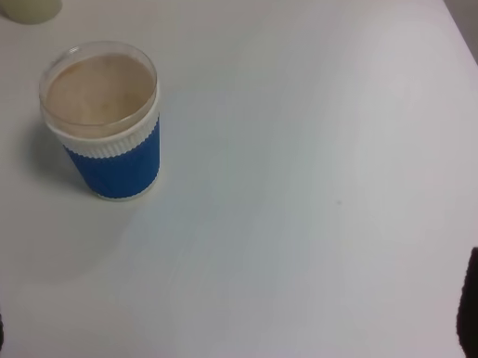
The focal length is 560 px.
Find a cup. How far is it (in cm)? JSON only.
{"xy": [115, 155], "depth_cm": 34.4}
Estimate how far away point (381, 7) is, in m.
0.53
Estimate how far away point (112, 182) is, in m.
0.37
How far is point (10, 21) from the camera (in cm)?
52.4
